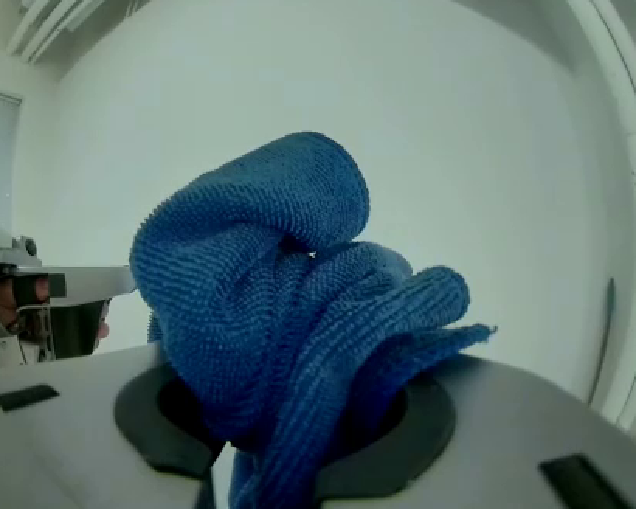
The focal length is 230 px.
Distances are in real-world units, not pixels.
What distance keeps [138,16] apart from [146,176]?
3.765ft

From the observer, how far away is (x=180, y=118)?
29.44 inches

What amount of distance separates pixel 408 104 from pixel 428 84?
103mm

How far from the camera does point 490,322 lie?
2.223ft

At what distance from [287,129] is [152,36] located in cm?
105.4

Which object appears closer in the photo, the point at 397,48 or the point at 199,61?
the point at 397,48

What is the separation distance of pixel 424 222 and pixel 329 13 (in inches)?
32.65

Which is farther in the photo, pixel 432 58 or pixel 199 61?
pixel 199 61

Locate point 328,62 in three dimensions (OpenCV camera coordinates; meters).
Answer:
(0.053, -0.639, 0.631)

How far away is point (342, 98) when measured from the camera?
2.125ft

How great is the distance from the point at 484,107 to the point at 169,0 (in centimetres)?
165.1

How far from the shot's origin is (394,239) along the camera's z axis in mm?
692

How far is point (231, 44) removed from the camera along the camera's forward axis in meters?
0.665

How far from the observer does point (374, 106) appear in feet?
2.088

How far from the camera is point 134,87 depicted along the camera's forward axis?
0.769 meters

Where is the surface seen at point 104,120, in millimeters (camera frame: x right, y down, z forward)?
(-1168, -685, 830)

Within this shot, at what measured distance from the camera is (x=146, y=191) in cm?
82.2

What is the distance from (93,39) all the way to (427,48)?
87.57 inches

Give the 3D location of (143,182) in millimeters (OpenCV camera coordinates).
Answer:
(-759, -287, 820)

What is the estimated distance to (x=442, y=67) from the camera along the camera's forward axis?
0.575 m
